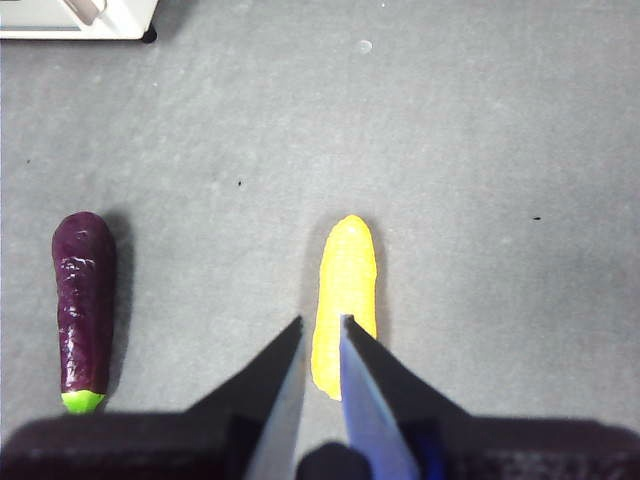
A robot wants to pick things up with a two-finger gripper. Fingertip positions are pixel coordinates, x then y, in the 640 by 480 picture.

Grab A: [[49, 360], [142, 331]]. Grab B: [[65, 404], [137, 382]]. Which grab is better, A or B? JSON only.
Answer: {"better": "A", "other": "off_balance"}

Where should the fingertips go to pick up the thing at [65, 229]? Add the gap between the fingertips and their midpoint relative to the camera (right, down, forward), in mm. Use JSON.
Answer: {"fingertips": [[56, 331], [136, 305]], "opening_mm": 66, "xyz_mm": [-181, 62, 354]}

